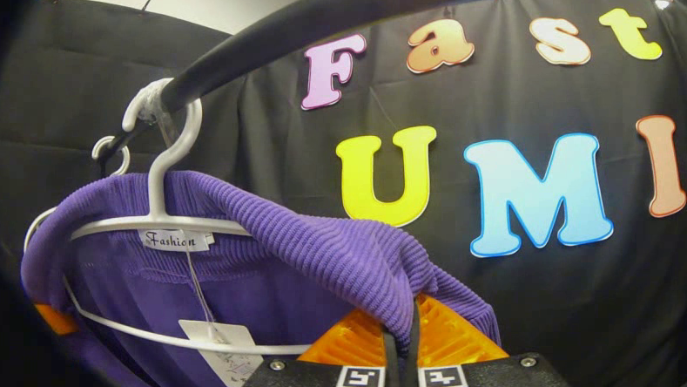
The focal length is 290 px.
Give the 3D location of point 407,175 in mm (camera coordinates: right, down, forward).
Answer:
(174, -54, 742)

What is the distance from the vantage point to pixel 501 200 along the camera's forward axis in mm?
583

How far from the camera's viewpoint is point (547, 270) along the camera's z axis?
0.508 metres

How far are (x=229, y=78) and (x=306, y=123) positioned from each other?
3.035 feet

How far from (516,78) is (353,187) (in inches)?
23.39

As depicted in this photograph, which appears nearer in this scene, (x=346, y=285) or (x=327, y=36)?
(x=327, y=36)

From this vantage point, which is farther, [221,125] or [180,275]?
[221,125]

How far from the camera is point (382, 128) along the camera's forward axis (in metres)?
0.809

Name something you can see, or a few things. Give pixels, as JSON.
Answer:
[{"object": "hanger", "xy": [165, 223]}]

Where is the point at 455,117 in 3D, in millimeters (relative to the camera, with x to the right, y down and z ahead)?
(297, -231, 682)

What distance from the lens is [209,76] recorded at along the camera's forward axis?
0.331 ft

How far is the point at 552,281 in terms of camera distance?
1.631 feet

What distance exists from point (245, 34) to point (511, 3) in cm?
99.8

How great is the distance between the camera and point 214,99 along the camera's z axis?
46.94 inches

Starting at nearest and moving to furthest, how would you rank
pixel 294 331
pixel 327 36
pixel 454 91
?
pixel 327 36 → pixel 294 331 → pixel 454 91

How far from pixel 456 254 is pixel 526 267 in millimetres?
179

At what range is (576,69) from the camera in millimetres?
484

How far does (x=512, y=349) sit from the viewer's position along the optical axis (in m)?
0.531
